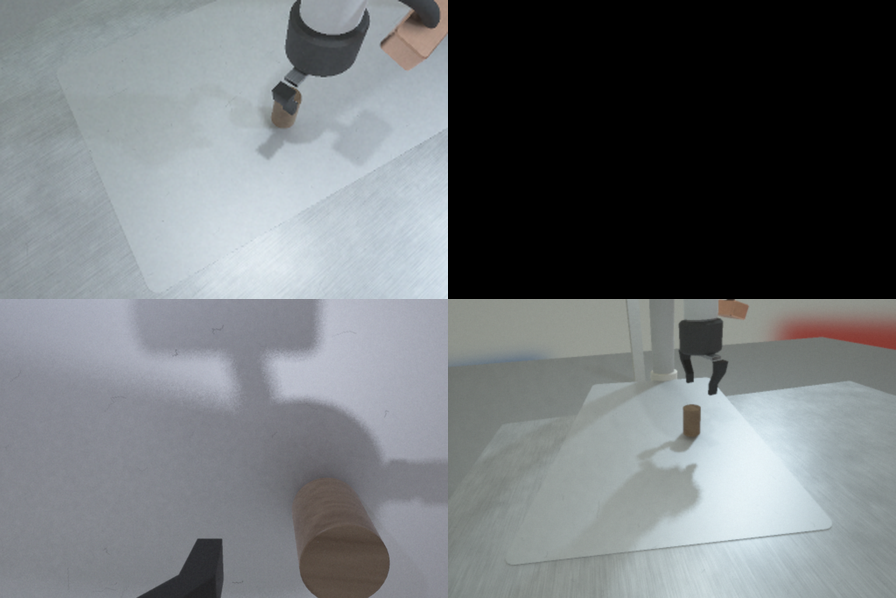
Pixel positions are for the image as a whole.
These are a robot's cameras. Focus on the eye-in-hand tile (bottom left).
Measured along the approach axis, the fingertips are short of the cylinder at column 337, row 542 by 3.2 cm.
